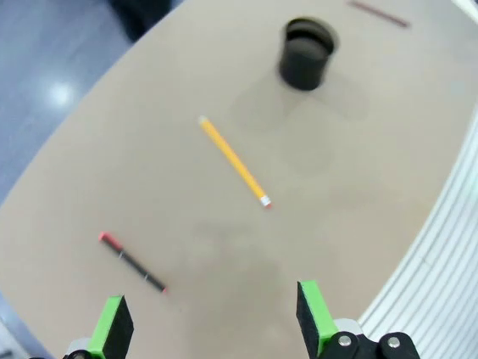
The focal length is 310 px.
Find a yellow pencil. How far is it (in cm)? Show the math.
Location: (205, 125)
Endpoints: (200, 117), (270, 206)
Span in pixels = √((270 − 200)² + (206 − 117)²) = 113 px
Actual span ≈ 18.1 cm
Distance = focal length × actual span / span in pixels = 310 × 18.1 / 113 = 49.7 cm
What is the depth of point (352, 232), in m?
0.439
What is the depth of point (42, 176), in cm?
50.5
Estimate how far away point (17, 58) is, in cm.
172.3
